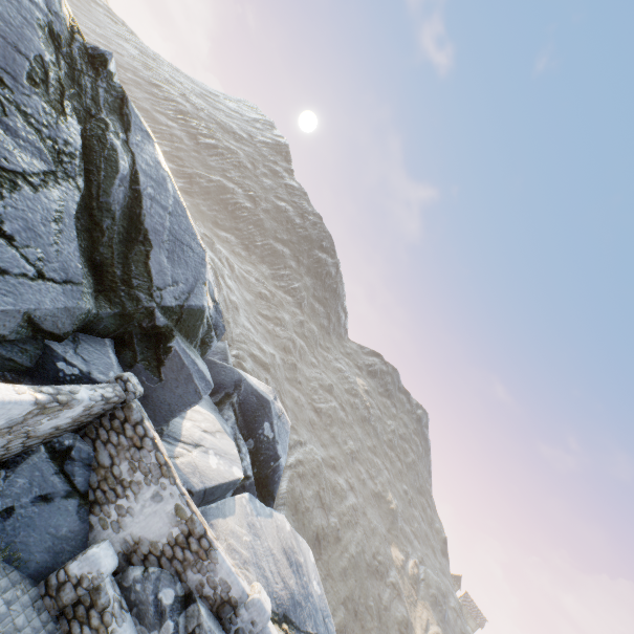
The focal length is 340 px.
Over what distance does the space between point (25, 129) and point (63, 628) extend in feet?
36.6

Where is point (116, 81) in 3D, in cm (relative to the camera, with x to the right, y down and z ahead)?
(-702, -826, 1157)

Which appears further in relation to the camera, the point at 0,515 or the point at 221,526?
the point at 221,526

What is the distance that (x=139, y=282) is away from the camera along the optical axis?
1055cm

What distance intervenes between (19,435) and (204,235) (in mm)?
48098

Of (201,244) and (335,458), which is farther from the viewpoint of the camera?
(335,458)

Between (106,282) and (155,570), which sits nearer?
(155,570)

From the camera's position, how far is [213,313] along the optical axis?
15625 mm

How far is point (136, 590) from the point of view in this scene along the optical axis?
7734mm

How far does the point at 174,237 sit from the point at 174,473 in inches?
315

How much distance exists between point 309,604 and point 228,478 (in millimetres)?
6724

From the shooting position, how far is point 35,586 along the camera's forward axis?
7097 millimetres

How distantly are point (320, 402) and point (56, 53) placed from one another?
55.9 meters

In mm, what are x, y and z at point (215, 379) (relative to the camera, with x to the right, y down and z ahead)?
(-5475, 3345, 18062)

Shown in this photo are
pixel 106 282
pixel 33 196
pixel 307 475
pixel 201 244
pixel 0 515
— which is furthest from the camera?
pixel 307 475

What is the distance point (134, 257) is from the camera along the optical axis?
10.8 meters

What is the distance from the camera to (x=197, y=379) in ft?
38.0

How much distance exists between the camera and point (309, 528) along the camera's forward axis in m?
33.3

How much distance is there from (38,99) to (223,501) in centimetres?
1304

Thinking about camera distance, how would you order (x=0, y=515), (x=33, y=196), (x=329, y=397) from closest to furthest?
1. (x=0, y=515)
2. (x=33, y=196)
3. (x=329, y=397)

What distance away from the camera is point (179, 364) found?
11160 millimetres

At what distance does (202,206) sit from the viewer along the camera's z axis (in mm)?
69965

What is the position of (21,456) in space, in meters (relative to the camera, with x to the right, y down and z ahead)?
(-6.45, 3.02, 7.39)
